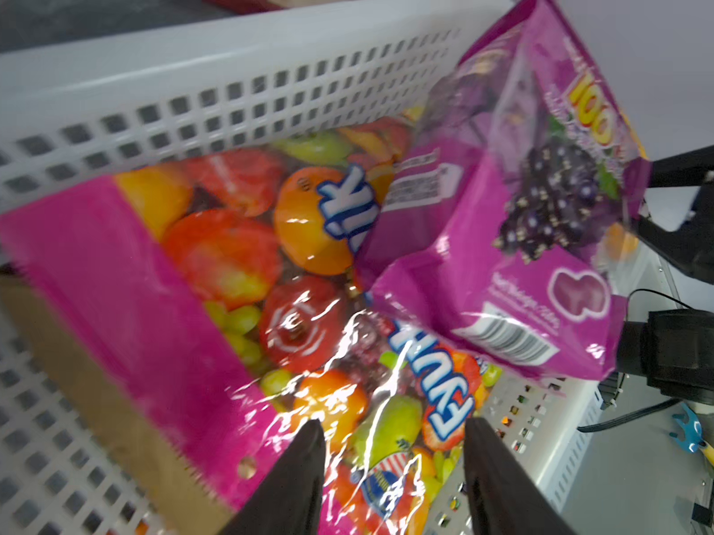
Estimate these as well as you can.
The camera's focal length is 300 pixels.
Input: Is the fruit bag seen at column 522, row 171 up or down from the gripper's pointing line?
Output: It's up.
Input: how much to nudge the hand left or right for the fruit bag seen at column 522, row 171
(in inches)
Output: 2.2 in to the right, approximately.
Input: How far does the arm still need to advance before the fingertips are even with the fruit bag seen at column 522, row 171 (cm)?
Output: Roughly 6.7 cm.
